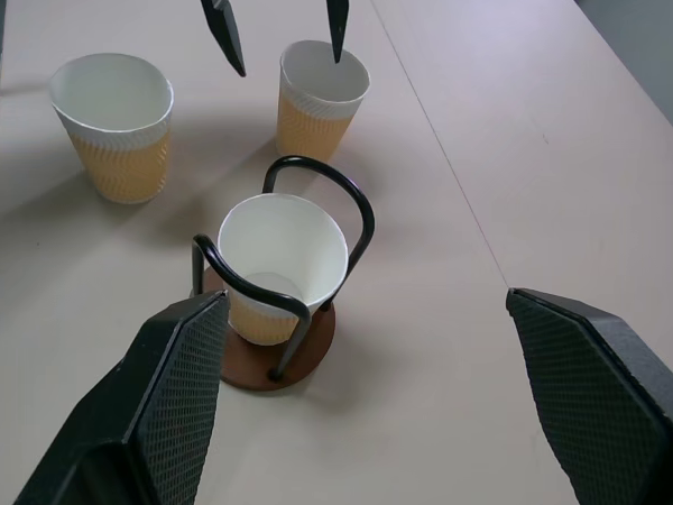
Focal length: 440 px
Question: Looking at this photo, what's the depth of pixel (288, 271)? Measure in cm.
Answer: 31.2cm

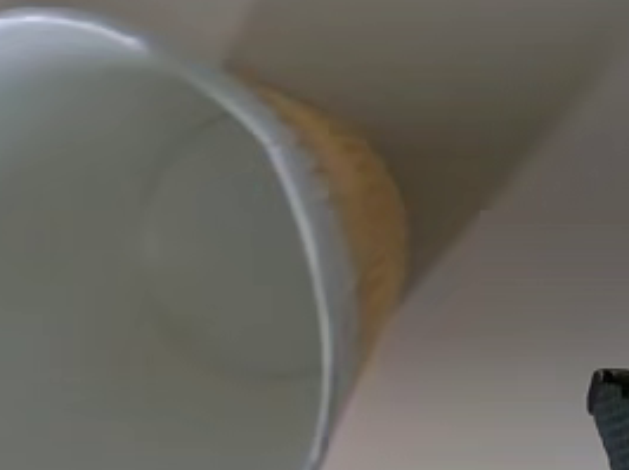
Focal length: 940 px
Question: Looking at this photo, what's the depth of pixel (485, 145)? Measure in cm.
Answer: 18.2cm

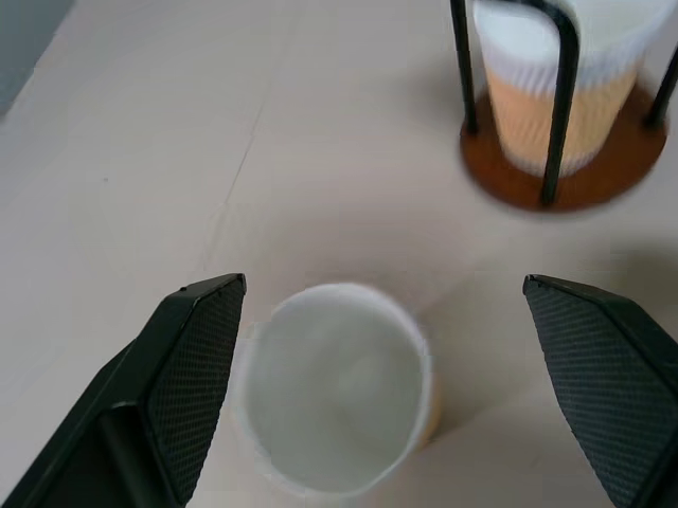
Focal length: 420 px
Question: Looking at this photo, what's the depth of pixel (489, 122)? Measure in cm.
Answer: 25.4cm

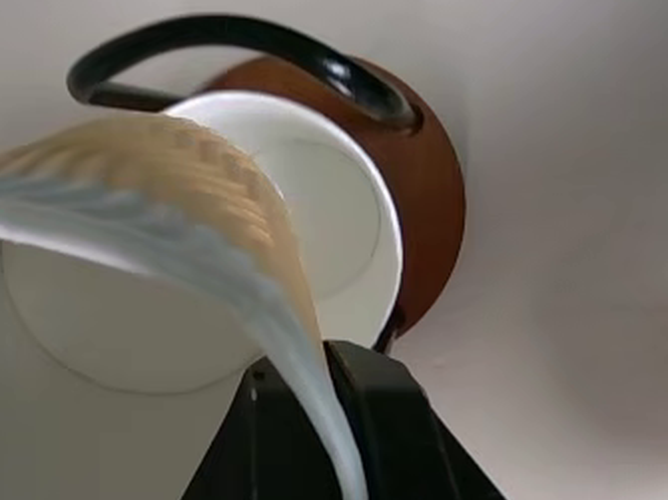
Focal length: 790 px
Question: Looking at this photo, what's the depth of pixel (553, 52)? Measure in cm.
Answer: 26.2cm

